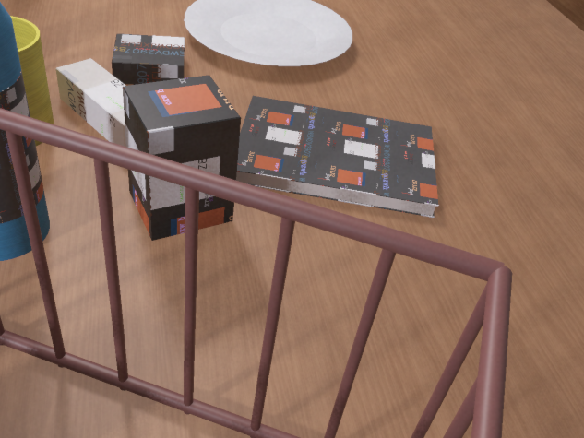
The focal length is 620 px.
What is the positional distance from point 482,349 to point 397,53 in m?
0.70

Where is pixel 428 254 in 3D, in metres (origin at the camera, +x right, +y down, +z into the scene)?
(0.059, 0.016, 0.267)

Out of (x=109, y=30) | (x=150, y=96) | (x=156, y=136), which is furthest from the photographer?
(x=109, y=30)

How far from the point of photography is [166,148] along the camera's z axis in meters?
0.48

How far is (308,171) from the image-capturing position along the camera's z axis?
2.014 ft

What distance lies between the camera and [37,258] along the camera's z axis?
0.36 metres

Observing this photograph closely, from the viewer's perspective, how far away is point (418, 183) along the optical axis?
0.62 m

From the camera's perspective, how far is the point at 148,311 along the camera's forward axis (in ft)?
1.58

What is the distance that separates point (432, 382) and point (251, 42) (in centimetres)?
53.8

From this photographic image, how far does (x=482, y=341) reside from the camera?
236 mm

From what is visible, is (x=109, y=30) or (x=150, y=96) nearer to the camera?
(x=150, y=96)

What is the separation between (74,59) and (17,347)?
16.87 inches

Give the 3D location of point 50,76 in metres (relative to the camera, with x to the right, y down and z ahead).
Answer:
(-0.279, -0.164, 0.713)

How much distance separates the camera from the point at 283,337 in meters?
0.48

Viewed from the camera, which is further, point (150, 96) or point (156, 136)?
point (150, 96)

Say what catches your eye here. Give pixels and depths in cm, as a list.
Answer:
- box [148, 58]: 71.5 cm
- book [338, 156]: 63.9 cm
- plate [268, 28]: 86.9 cm

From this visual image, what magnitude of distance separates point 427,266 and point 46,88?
0.40 m

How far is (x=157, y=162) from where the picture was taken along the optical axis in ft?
0.94
